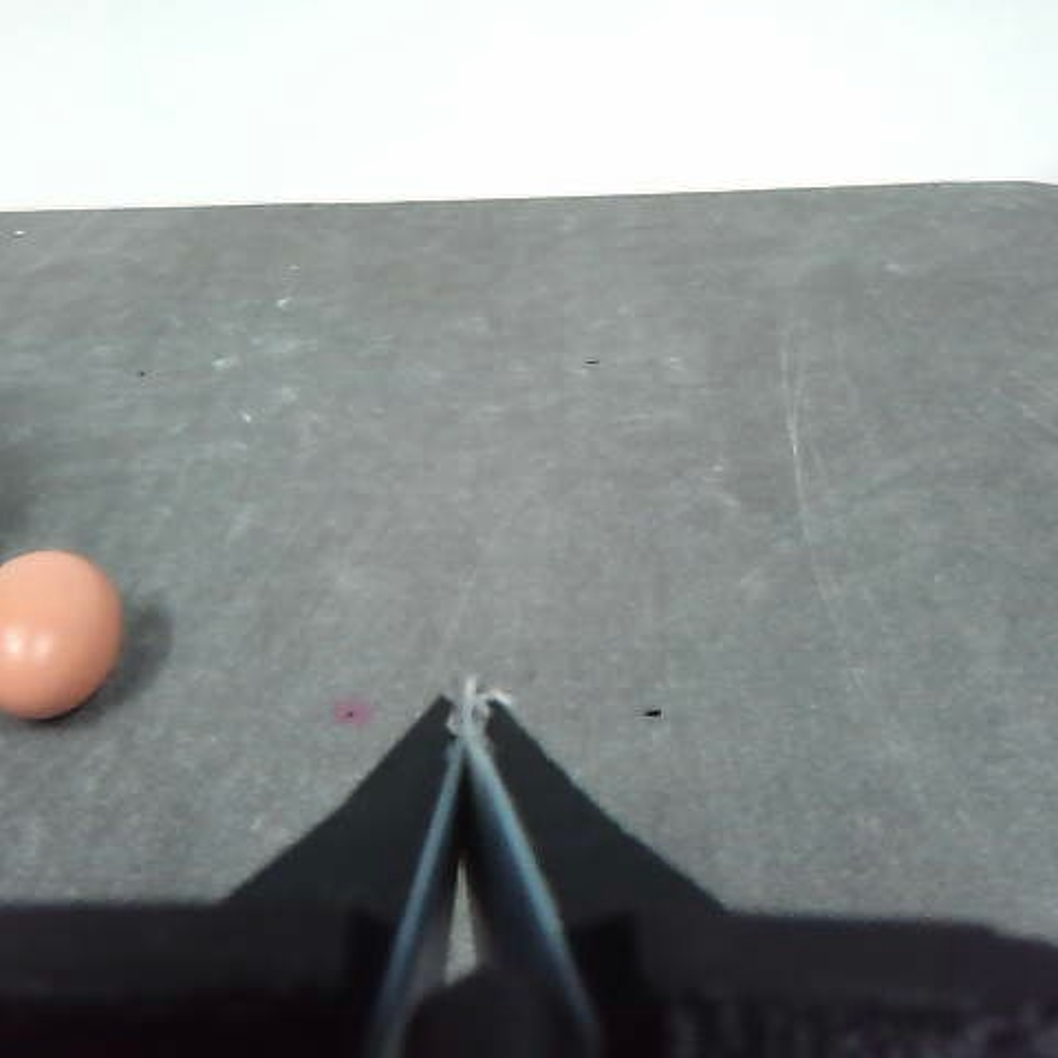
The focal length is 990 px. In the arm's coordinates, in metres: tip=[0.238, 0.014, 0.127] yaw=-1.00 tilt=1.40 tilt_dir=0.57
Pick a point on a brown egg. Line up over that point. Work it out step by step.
Brown egg: pixel (45, 622)
Where the gripper would land: below the image
Gap right in the image ≈ -0.122 m
Gap up in the image ≈ 0.135 m
Image right, in the arm's axes = (cos(yaw), sin(yaw)) = (cos(-1.00), sin(-1.00)) = (0.540, -0.841)
Image up, in the arm's axes = (-sin(yaw), cos(yaw)) = (0.841, 0.540)
Move = gap right * image right + gap up * image up = -0.122 * (0.540, -0.841) + 0.135 * (0.841, 0.540) = (0.048, 0.176) m
Goal = tip + move = (0.238, 0.014) + (0.048, 0.176) = (0.286, 0.190) m
Length of the move = sqrt(0.048^2 + 0.176^2) = 0.182 m
Already lined up (within 0.02 m)? 0.182 >= 0.02, so no
